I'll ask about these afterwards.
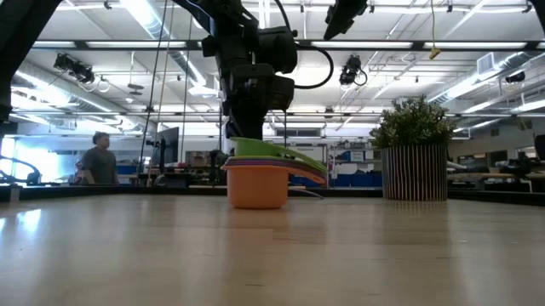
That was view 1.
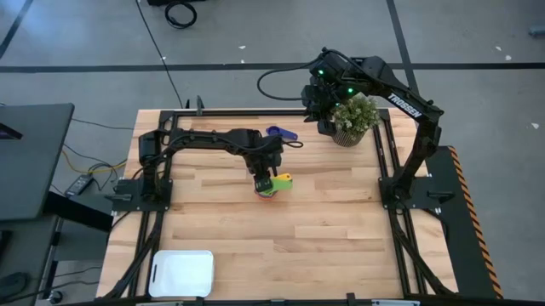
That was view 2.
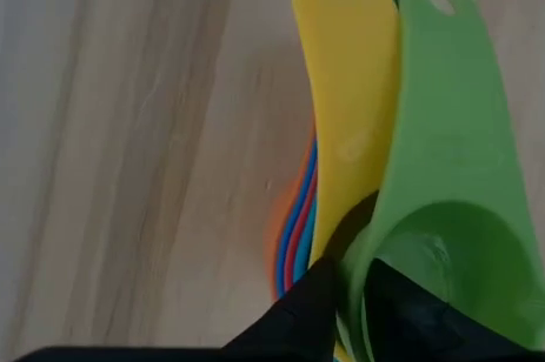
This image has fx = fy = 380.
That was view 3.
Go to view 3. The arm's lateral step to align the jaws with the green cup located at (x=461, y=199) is 1.0 inches to the right.
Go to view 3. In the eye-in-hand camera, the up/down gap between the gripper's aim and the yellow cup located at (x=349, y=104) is 1.9 inches up.
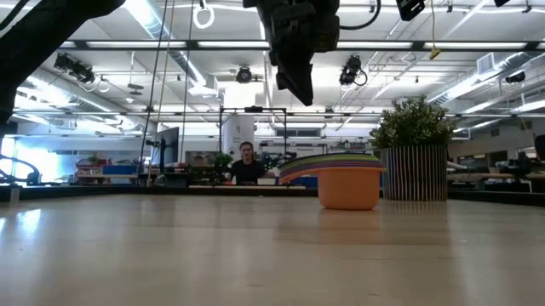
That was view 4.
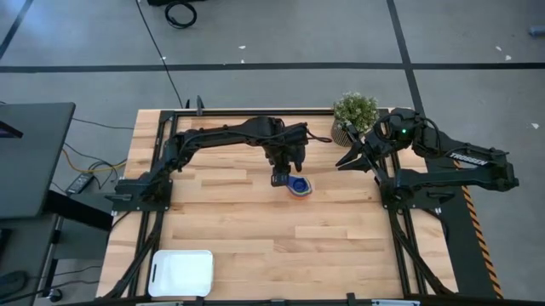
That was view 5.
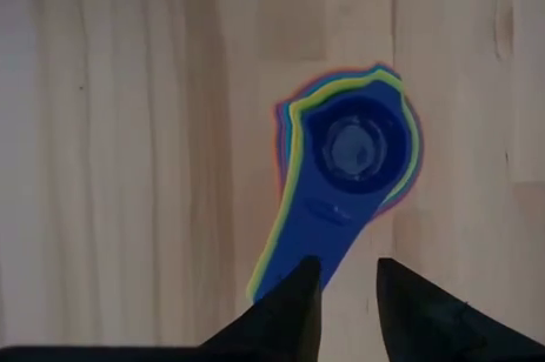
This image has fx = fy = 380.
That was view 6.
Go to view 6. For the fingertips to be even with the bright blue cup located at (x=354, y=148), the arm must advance 4.0 inches.
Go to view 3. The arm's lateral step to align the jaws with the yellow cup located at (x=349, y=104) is 0.1 inches to the left.
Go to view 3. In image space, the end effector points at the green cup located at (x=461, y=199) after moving up.
